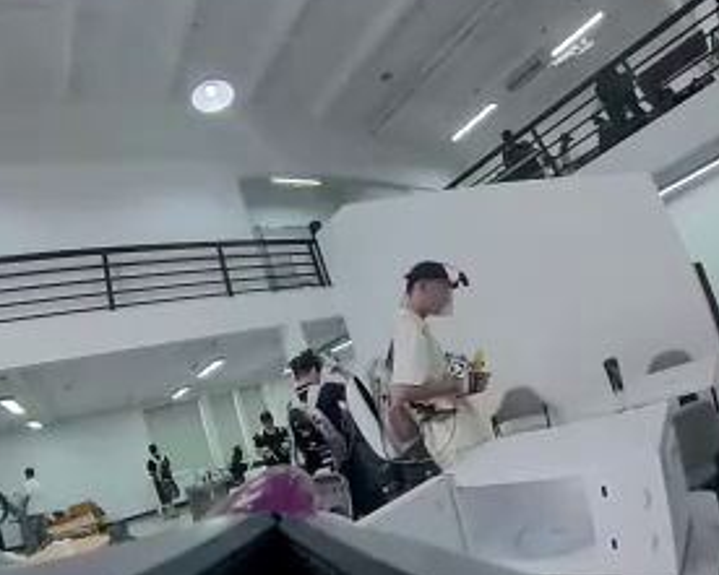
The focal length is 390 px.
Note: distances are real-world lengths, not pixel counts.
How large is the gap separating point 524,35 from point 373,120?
2.864 metres

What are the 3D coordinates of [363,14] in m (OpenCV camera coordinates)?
(0.174, -3.812, 5.024)

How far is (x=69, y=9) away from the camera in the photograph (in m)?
3.201

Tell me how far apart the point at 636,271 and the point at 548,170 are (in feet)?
7.973

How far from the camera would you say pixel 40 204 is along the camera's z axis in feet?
12.339

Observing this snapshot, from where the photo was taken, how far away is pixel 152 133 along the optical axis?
491.6 centimetres

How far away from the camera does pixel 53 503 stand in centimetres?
493.1

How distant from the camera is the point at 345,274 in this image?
5.365 meters

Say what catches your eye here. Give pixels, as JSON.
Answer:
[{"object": "microwave", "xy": [582, 495]}]

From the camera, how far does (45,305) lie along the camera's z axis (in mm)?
3446

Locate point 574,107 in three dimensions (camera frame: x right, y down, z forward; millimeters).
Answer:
(2681, -2214, 4542)

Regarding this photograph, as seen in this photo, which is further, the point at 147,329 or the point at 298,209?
the point at 298,209

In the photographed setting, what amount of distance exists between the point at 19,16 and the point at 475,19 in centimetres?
590.5

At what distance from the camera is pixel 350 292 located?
5307mm

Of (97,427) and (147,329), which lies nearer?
(147,329)

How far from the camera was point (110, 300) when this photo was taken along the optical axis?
3.872 metres

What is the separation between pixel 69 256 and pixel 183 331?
163.2cm

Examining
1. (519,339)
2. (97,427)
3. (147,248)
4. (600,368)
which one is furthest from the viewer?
(97,427)
